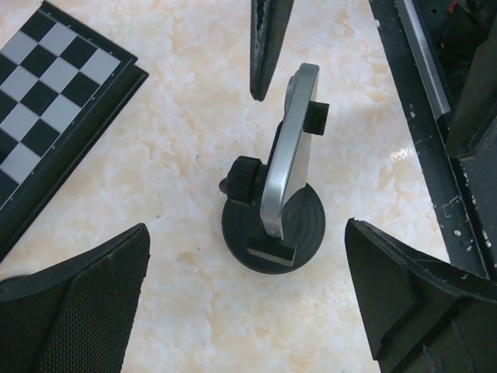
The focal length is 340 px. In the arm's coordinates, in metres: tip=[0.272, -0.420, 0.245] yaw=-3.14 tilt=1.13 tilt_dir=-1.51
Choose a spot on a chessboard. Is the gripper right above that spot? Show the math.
Chessboard: pixel (9, 140)
Going straight down, the gripper lands at: (255, 233)
Error right in the picture ≈ -0.302 m
Error up in the picture ≈ 0.128 m
Picture right, in the arm's axes = (cos(yaw), sin(yaw)) = (cos(-3.14), sin(-3.14)) = (-1.000, -0.002)
Picture up, in the arm's axes = (-sin(yaw), cos(yaw)) = (0.002, -1.000)
Move = error right × picture right + error up × picture up = -0.302 × (-1.000, -0.002) + 0.128 × (0.002, -1.000) = (0.302, -0.127) m
Target = tip + move = (0.272, -0.420) + (0.302, -0.127) = (0.574, -0.547) m
Distance to move = √(0.302² + (-0.127)²) = 0.328 m
Lined up (within 0.02 m)? 0.328 ≥ 0.02, so no
